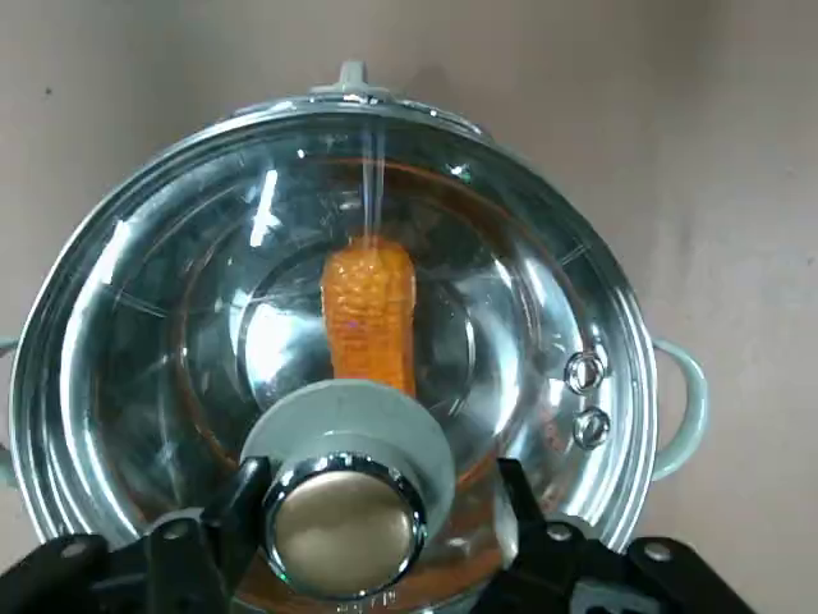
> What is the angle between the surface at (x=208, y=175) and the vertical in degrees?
about 33°
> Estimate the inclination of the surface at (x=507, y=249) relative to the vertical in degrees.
about 18°
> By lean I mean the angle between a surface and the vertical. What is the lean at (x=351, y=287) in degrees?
about 73°
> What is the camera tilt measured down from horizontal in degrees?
about 78°
